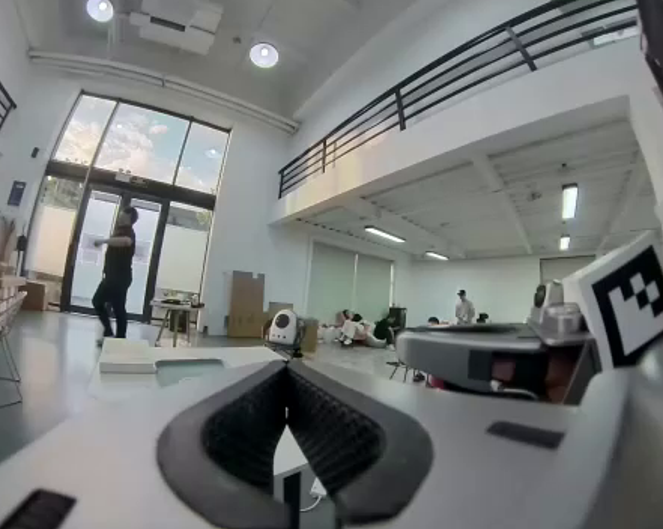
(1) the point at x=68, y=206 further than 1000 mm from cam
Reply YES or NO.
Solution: YES
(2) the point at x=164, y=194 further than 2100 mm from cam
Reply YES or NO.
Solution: YES
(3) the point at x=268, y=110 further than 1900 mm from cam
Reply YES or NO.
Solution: YES
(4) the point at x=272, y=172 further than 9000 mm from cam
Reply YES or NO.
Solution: NO
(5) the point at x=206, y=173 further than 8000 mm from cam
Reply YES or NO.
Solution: NO
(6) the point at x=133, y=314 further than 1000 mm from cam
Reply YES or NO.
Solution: YES
